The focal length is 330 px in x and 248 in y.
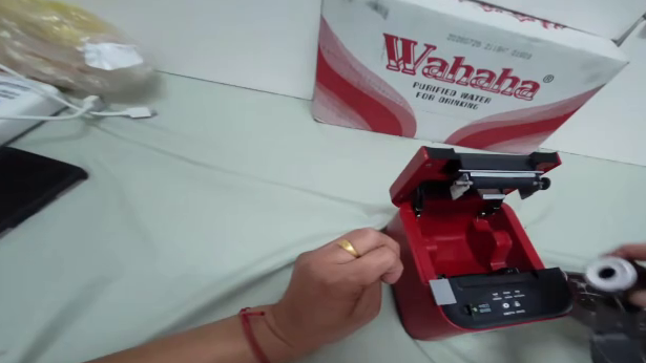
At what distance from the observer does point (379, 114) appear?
1.544 feet

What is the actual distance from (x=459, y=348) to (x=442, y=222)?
168 mm

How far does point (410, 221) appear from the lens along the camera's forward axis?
27.0 centimetres

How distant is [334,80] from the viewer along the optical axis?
0.436 metres

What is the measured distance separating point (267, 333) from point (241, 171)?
0.232 m

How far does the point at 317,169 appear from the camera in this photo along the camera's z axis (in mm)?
408

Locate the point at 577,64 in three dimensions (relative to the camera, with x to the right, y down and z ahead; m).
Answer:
(0.284, -0.175, 0.368)

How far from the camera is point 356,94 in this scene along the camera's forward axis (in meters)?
0.451

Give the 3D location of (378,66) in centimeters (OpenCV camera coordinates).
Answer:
(6.6, -16.3, 41.0)

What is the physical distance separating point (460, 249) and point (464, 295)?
11.9 centimetres

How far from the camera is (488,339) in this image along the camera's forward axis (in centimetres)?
26.5

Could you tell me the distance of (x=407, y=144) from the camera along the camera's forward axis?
0.482 meters

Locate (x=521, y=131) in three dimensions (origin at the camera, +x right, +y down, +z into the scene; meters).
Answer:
(0.282, -0.098, 0.462)

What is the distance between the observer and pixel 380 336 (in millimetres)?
257

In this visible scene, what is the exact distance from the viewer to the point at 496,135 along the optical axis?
1.555 feet
